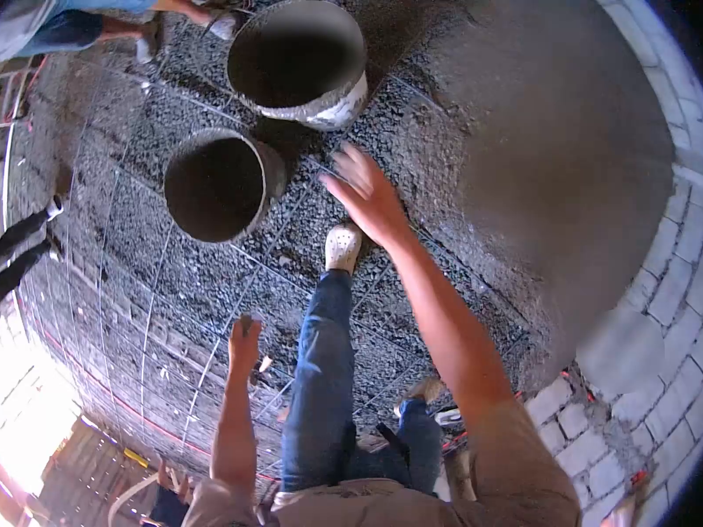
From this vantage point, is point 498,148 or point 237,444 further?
point 498,148

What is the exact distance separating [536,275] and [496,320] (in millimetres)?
299

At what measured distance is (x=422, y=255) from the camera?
1.141ft

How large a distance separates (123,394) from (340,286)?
2.184 m

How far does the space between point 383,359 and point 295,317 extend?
0.445m

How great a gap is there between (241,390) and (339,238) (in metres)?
0.596

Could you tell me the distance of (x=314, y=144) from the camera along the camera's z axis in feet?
2.728

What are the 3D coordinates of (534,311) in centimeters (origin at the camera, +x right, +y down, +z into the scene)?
(82.8, 20.9, 100.1)

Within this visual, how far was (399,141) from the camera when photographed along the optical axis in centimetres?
81.9

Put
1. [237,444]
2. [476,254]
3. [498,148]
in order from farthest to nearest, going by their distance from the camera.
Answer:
[476,254] → [498,148] → [237,444]

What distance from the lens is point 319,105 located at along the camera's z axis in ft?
1.522

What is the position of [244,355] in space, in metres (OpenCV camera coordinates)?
(-0.215, 0.187, 0.495)

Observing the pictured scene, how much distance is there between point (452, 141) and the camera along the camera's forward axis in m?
0.757

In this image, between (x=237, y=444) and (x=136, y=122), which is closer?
(x=237, y=444)

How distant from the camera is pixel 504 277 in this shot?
3.046ft

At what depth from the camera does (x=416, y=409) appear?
1.014m

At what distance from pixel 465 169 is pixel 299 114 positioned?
1.812ft

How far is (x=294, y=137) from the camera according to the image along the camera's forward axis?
812mm

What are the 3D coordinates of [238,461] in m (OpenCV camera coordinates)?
(-0.184, 0.339, 0.339)

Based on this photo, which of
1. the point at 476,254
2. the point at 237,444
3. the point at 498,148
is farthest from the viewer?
the point at 476,254

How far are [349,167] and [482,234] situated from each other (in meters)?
0.660

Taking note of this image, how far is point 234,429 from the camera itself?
14.90 inches
